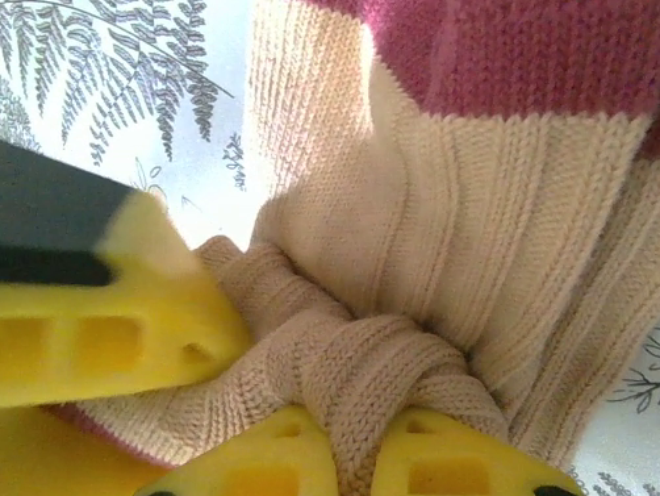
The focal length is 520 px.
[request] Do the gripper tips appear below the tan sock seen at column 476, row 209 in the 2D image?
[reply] yes
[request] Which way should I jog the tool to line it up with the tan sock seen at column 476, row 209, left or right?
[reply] right
